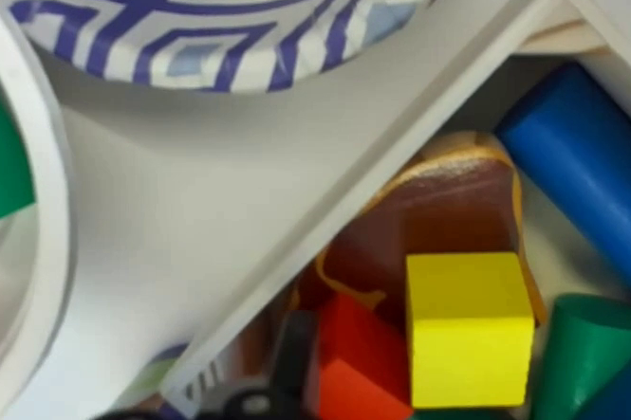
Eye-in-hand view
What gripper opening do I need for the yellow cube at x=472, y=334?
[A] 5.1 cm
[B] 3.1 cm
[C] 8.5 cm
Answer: [B]
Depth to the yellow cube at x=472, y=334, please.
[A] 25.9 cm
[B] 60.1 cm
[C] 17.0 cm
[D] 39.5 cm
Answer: [C]
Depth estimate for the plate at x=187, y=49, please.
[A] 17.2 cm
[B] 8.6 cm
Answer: [A]
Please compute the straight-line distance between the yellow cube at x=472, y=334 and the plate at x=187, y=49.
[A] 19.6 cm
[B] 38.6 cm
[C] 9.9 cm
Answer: [C]
